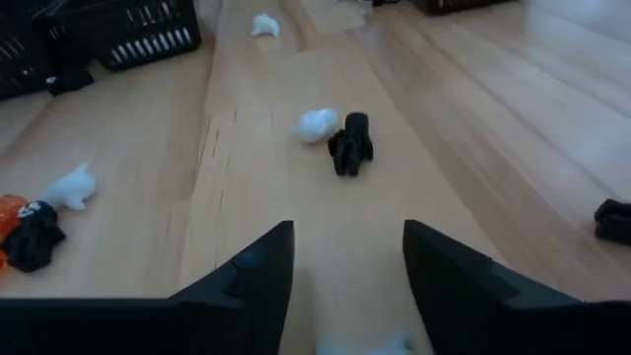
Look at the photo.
[INFO] shift to point the gripper at the small black toy seen at (x=349, y=143): Right by 0.4 centimeters, up by 2.0 centimeters.
[INFO] the orange rounded decoration seen at (x=14, y=202) fingertip range: 15.9 centimeters.
[INFO] forward distance from the jaw tips along the gripper's pointing direction to the small black toy seen at (x=349, y=143): 4.5 centimeters.
